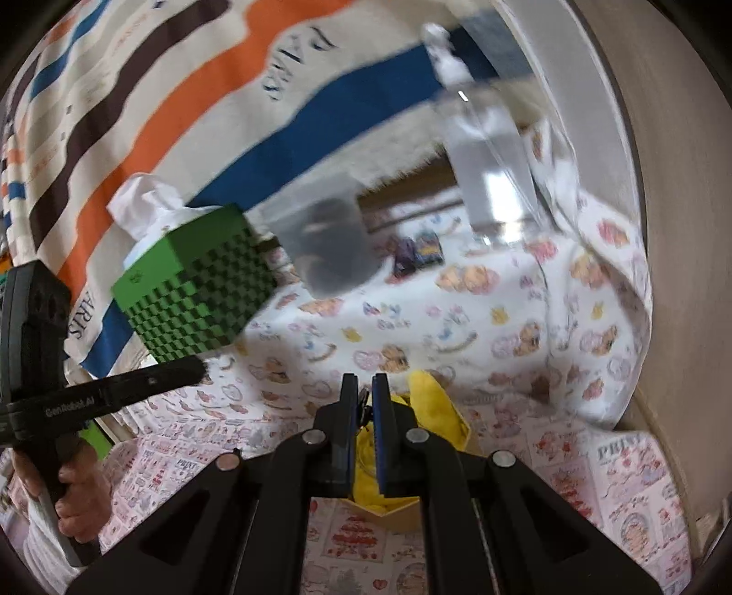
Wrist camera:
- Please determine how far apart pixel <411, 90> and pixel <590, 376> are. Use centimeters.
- About 35.2 centimeters
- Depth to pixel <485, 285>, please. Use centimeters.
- About 20.4 centimeters
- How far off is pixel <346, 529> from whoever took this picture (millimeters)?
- About 184 millimeters
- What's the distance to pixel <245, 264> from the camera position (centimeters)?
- About 31.9 centimeters
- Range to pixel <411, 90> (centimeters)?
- About 20.6 centimeters
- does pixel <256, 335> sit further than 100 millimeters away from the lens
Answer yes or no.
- Yes
